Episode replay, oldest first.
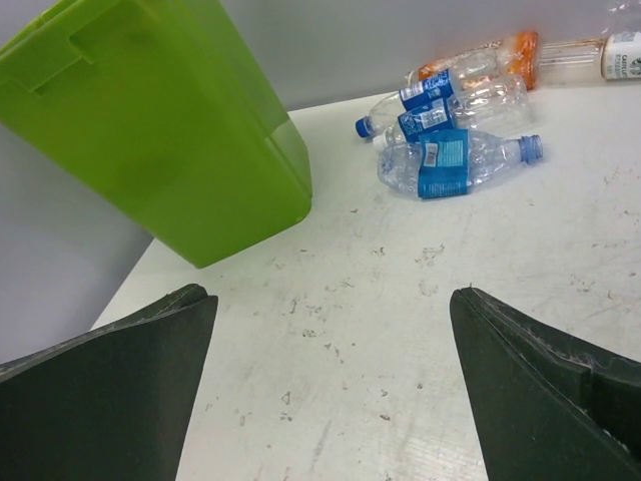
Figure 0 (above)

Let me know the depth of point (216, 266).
about 712 mm
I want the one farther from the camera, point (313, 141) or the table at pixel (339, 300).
point (313, 141)
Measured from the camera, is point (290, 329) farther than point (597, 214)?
yes
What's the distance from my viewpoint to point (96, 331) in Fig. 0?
about 100 mm
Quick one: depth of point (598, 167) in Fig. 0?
about 466 mm
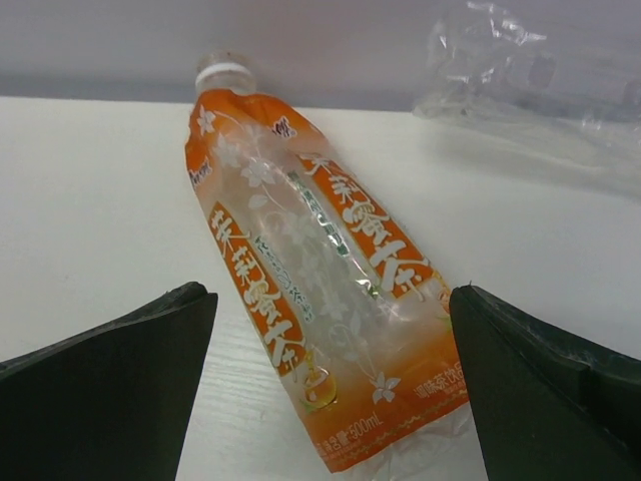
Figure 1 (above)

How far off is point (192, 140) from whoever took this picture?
about 212 mm
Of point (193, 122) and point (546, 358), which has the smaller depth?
point (546, 358)
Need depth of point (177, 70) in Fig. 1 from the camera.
about 245 mm
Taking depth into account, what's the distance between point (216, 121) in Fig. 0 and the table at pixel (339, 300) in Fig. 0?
about 265 mm
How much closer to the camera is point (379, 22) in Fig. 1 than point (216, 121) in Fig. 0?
346 mm
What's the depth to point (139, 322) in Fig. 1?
about 103 mm
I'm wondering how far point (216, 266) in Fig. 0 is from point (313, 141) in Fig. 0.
about 287 mm
